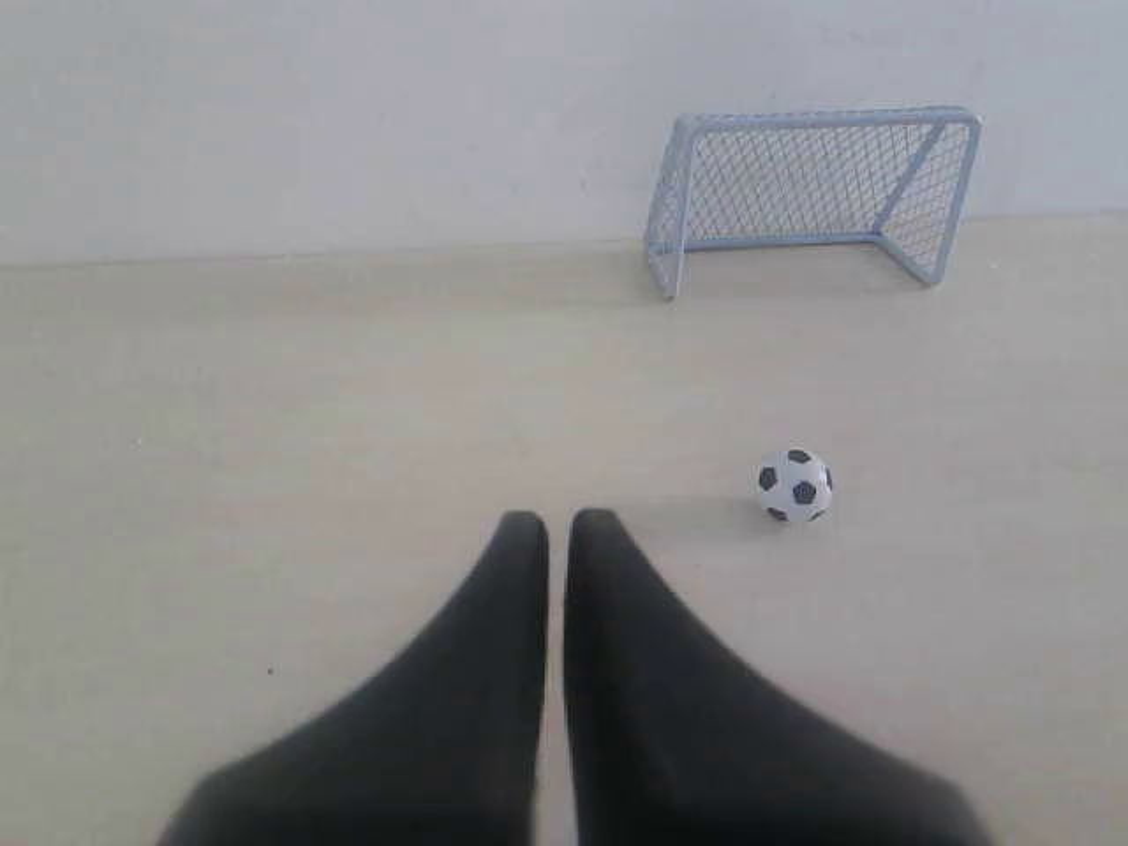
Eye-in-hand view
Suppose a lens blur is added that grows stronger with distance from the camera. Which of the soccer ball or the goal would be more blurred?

The goal

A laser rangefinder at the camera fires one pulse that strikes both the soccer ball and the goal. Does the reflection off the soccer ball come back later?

No

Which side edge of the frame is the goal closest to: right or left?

Right

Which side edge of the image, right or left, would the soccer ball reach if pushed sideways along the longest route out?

Left

